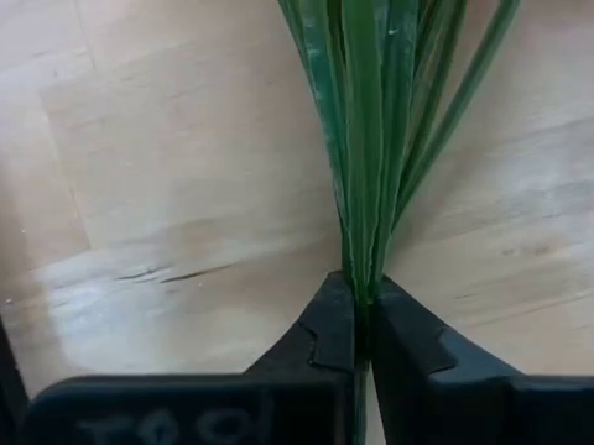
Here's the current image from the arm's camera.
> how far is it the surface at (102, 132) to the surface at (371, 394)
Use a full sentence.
In the real scene, the surface at (102, 132) and the surface at (371, 394) are separated by 0.097 meters, point to point.
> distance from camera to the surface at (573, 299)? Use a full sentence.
The surface at (573, 299) lies at roughly 0.091 meters from the camera.
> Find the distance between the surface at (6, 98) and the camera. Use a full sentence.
The surface at (6, 98) lies at roughly 0.110 meters from the camera.
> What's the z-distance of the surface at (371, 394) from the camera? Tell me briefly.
The depth of the surface at (371, 394) is 0.102 meters.
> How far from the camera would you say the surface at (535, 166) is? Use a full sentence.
In camera coordinates, the surface at (535, 166) has a depth of 0.088 meters.
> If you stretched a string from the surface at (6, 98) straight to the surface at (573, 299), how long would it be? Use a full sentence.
The vector from the surface at (6, 98) to the surface at (573, 299) has a length of 0.152 meters.
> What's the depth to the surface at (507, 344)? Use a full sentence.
The surface at (507, 344) has a depth from the camera of 0.095 meters.
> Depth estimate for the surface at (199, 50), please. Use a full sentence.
From the lens, the surface at (199, 50) is about 0.099 meters away.
